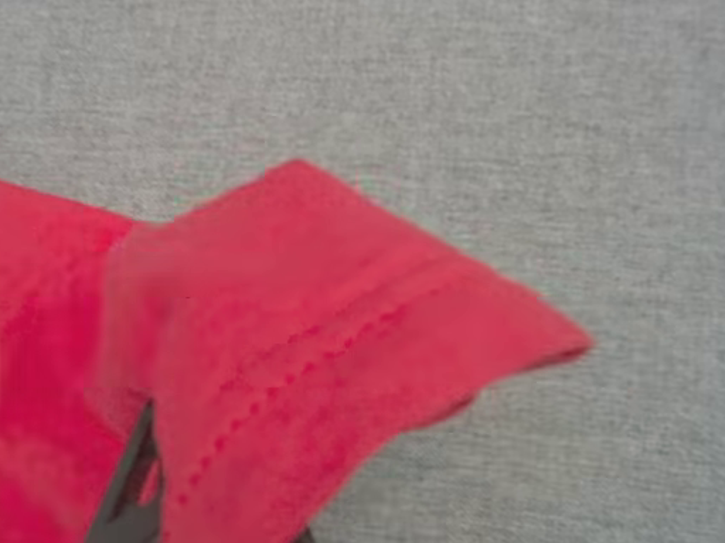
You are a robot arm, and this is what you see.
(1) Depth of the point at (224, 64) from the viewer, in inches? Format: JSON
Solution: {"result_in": 7.6}
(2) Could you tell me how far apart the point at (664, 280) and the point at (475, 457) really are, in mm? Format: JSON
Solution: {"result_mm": 59}
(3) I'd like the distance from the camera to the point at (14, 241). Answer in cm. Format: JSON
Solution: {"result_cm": 17.0}
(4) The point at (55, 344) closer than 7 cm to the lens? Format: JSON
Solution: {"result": false}
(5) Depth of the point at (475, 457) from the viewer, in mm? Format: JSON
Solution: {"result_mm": 170}
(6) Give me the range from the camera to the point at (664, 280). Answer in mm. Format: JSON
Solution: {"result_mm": 182}
